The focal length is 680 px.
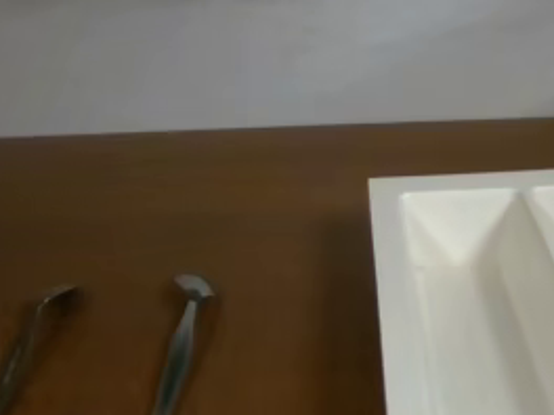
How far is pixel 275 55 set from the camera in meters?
0.60

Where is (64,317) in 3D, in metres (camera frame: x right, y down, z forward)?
(-0.123, 0.066, 0.419)

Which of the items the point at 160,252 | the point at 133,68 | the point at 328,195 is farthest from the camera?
the point at 133,68

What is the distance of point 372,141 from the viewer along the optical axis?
0.59m

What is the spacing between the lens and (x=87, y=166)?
23.62 inches

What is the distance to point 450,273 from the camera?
414 millimetres

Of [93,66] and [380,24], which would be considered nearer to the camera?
[380,24]

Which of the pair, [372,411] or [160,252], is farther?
[160,252]

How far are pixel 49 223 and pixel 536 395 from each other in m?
0.36

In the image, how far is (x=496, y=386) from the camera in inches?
13.15

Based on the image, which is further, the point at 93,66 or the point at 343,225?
the point at 93,66

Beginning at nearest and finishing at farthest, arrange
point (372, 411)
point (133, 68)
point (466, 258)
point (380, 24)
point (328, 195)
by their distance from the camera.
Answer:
point (372, 411) → point (466, 258) → point (328, 195) → point (380, 24) → point (133, 68)

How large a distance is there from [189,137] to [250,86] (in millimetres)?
71

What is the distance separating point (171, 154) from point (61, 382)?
0.27m

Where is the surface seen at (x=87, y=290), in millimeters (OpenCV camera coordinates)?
(-115, 52, 440)

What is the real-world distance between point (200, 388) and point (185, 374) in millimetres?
15

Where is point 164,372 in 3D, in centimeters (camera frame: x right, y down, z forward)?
(-5.7, 8.7, 36.5)

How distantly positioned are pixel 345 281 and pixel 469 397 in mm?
113

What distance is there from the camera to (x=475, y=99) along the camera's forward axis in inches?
23.49

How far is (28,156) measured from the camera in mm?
630

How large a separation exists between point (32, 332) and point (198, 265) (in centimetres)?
10.4

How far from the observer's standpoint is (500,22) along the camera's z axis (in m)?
0.56

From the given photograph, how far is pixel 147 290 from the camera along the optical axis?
1.418ft
